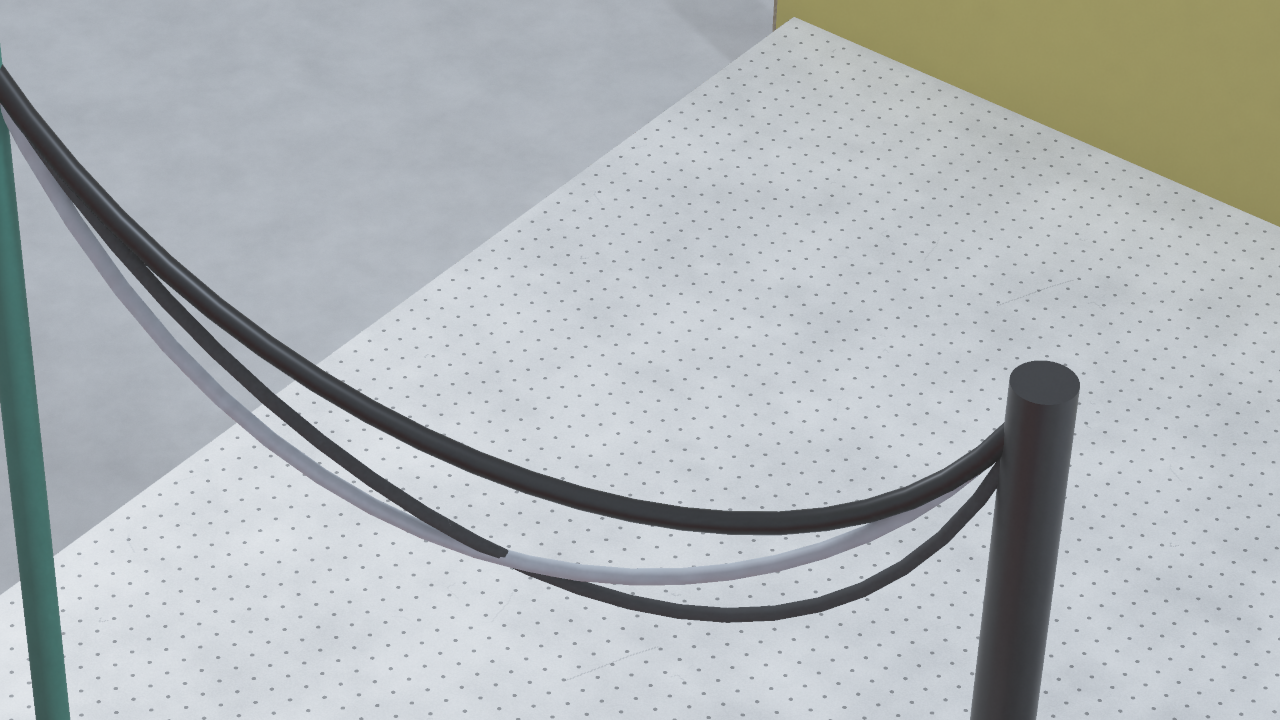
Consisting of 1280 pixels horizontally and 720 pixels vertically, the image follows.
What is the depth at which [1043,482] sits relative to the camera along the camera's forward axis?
1.227 metres

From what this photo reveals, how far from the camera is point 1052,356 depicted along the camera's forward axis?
5.846 ft

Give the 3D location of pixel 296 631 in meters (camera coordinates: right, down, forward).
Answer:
(-0.155, 0.123, 1.612)

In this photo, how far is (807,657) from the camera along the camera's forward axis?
1.607 m

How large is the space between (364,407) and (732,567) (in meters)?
0.145

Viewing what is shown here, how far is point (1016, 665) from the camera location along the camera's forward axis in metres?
1.281

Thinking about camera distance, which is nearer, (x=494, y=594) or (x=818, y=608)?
(x=818, y=608)

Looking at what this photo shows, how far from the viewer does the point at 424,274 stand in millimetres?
2914

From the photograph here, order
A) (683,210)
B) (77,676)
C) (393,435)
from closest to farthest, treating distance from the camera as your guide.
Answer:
(393,435) → (77,676) → (683,210)

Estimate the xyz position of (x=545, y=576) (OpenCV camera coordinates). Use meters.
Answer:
(-0.035, 0.079, 1.304)

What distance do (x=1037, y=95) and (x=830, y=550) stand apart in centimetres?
70.7

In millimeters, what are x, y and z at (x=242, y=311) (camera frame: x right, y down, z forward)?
(-320, -39, 2870)

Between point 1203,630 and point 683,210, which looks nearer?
point 1203,630

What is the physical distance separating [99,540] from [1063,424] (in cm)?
59.7

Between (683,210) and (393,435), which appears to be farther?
(683,210)

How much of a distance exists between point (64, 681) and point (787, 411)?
1.563 ft

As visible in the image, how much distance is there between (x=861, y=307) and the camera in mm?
1809

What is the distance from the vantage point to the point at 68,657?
1.595m

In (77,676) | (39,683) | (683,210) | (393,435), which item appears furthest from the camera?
(683,210)

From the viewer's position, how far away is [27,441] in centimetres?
130.1

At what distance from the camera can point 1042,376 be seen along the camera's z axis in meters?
1.217

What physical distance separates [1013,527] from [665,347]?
554mm

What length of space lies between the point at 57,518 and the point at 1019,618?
4.968 feet
